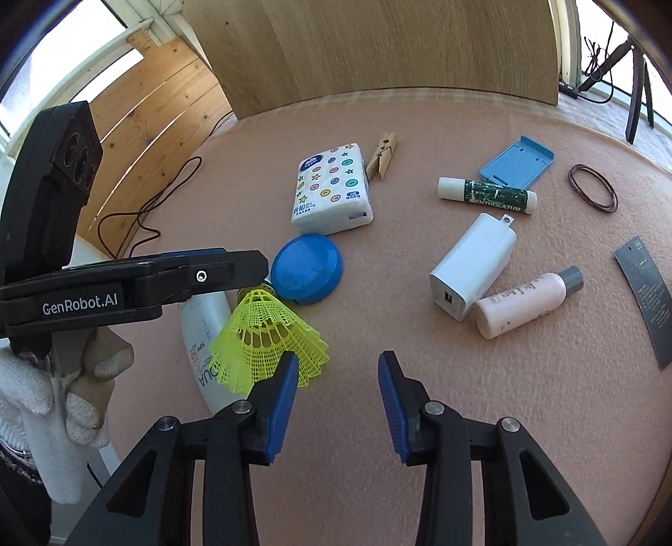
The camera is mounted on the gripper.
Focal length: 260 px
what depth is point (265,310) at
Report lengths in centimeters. Approx. 14.6 centimeters
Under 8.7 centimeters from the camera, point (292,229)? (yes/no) No
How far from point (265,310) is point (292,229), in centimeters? Approx. 8.7 centimeters
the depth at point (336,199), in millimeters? Approx. 163 millimeters
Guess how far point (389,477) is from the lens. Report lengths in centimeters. Approx. 10.9 centimeters
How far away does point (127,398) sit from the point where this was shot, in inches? Approx. 8.3 inches
